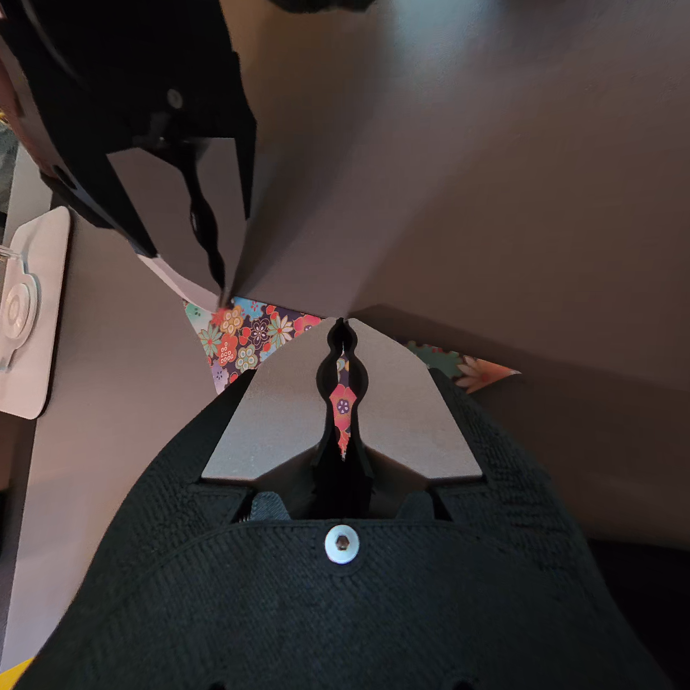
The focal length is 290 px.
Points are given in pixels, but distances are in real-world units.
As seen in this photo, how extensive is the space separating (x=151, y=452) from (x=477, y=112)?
11.03 inches

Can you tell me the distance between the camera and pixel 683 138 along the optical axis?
9.8cm

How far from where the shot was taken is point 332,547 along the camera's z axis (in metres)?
0.050

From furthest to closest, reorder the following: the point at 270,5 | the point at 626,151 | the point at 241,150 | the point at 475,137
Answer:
the point at 270,5 > the point at 241,150 > the point at 475,137 > the point at 626,151

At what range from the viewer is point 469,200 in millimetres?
127

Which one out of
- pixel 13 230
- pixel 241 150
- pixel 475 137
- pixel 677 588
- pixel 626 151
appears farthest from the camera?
pixel 13 230

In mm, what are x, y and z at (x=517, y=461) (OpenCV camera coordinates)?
(40, 27, 67)

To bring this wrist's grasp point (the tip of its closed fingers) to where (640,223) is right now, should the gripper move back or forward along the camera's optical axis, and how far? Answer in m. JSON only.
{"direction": "back", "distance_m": 0.043}

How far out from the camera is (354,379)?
0.106 m

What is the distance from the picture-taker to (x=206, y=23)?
4.52 inches

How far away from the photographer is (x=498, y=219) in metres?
0.121

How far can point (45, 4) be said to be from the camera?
0.080m

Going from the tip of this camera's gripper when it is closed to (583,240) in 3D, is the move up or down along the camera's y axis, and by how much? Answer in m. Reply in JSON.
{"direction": "up", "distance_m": 0.029}

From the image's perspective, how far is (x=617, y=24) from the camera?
0.109m

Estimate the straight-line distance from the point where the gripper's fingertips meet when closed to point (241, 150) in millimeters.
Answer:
105

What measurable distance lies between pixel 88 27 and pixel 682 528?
0.238 metres

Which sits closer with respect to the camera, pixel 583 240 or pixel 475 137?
pixel 583 240

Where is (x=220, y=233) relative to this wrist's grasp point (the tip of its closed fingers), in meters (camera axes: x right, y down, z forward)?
(-0.066, -0.050, 0.013)

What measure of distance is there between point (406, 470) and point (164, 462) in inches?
2.18

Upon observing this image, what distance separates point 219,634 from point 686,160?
6.92 inches

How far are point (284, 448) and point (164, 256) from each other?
116mm

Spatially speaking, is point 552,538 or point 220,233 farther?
point 220,233

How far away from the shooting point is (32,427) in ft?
0.981

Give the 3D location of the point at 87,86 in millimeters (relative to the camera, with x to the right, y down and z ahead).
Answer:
(-82, -83, 92)

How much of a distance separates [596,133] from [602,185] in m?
0.021

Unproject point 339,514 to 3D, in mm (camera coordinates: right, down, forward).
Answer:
(-3, 81, 139)

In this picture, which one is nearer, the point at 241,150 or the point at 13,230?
the point at 241,150
